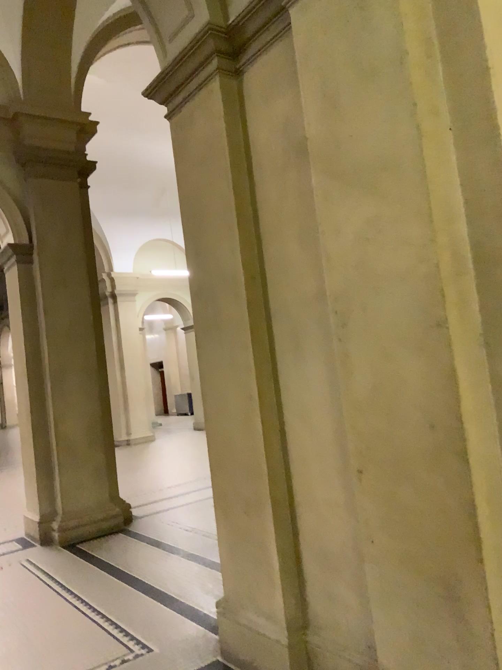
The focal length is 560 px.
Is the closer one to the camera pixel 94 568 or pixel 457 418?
pixel 457 418

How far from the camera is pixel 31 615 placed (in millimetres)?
3766

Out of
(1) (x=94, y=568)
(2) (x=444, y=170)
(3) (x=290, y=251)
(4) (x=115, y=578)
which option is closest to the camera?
(2) (x=444, y=170)

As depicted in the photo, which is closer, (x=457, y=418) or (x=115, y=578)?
(x=457, y=418)

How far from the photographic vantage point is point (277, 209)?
105 inches

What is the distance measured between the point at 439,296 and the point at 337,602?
56.8 inches

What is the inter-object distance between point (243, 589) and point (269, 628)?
0.26 metres

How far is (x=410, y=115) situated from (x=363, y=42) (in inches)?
14.5

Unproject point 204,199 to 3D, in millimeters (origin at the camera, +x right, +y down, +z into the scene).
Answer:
(-245, -688, 2969)

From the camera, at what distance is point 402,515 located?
79.3 inches

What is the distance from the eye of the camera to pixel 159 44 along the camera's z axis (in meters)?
3.21

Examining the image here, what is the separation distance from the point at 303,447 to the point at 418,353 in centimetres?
86

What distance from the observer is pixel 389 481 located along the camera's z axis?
2.06m

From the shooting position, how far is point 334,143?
2197 millimetres

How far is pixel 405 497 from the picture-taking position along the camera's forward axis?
2002mm

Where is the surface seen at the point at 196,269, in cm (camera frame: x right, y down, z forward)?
(-29, -32, 304)

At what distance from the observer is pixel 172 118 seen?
10.6ft

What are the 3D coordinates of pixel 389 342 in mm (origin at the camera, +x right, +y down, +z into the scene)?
(512, 55, 2033)

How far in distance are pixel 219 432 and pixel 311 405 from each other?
2.14ft

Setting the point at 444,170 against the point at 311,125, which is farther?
the point at 311,125

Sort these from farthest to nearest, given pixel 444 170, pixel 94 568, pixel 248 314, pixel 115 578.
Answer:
pixel 94 568 → pixel 115 578 → pixel 248 314 → pixel 444 170

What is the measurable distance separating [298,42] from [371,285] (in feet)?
3.62

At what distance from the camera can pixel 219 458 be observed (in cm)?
296
